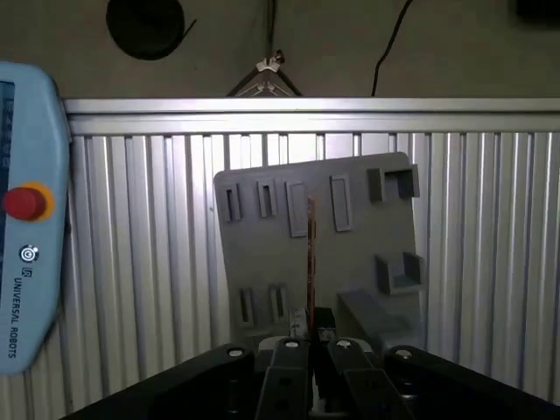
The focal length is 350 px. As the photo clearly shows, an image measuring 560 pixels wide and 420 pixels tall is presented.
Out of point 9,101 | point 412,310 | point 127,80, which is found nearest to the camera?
point 9,101

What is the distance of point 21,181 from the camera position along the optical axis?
1.021ft

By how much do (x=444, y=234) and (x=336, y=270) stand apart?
128mm

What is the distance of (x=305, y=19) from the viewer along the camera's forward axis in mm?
1118

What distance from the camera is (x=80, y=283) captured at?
358 mm

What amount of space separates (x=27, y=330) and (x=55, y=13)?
3.748ft

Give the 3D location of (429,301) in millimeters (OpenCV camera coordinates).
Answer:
(167, 99, 388)

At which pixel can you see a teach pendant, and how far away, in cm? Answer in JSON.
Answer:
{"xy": [31, 220], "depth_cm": 31.1}

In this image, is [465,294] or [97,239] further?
[465,294]

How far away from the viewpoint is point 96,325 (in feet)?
1.181

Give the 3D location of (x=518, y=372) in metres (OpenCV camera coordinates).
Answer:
(0.280, 0.187, 0.403)

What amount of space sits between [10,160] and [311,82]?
3.196 ft

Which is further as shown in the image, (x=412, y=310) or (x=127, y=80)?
(x=127, y=80)

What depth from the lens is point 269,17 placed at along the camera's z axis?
110.9cm

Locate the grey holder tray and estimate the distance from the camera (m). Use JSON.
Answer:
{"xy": [359, 254], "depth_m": 0.368}

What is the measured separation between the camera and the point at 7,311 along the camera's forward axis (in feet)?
1.055

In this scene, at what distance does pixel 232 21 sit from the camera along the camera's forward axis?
1.102m

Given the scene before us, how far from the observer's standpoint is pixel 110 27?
105.6 cm

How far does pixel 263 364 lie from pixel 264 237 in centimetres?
24.8
